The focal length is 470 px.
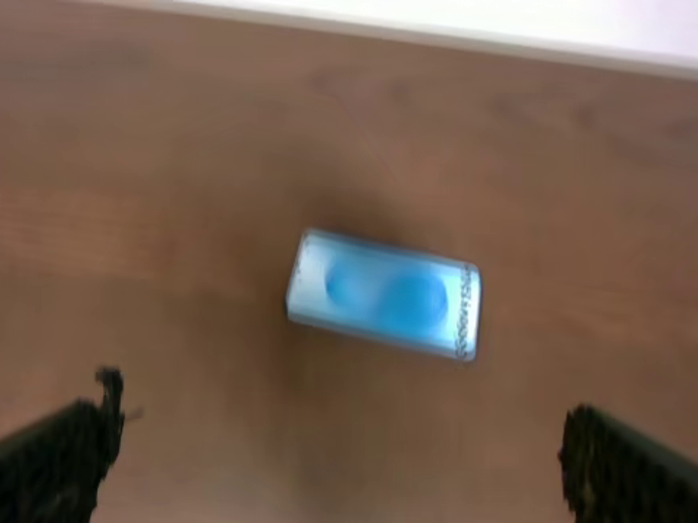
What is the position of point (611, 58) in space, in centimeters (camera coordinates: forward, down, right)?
(56.3, -24.1, 31.2)

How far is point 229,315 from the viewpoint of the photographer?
0.380 meters

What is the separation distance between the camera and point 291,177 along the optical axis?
0.444m

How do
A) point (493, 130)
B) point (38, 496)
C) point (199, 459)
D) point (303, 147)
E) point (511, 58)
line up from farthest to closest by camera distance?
point (511, 58) → point (493, 130) → point (303, 147) → point (199, 459) → point (38, 496)

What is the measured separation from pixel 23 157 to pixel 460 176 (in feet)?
1.346

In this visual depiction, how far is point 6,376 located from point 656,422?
0.500 meters

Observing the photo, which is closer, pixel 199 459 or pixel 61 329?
pixel 199 459

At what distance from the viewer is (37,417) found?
0.331 meters

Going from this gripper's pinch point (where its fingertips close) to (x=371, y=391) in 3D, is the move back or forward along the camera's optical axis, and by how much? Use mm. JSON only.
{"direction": "forward", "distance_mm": 269}

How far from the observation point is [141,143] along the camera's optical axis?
17.54 inches

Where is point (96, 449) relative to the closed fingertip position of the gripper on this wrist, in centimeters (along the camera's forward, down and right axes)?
(-0.4, 0.3, -4.7)

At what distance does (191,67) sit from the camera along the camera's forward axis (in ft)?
1.623

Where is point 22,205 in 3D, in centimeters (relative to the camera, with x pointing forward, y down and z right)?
(40.4, -4.9, -28.6)

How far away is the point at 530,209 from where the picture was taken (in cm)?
45.5

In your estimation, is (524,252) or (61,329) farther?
(524,252)

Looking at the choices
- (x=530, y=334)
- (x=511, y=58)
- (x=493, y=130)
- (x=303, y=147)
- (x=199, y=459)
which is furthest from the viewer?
(x=511, y=58)

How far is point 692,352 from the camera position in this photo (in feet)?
1.327

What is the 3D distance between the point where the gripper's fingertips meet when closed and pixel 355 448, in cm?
27.0

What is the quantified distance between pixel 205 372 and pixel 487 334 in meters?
0.228

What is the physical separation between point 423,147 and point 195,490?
0.362m

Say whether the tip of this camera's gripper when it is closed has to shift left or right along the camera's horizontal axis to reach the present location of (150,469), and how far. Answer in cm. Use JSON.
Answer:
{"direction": "left", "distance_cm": 13.6}

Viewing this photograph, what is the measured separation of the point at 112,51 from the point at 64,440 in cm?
52.7

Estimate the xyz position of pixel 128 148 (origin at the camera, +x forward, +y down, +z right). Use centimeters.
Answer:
(44.1, -10.7, -20.9)

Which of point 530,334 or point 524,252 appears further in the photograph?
point 524,252

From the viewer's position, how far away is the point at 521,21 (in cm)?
53.5

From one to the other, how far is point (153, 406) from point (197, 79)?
331 mm

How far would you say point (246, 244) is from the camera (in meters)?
0.409
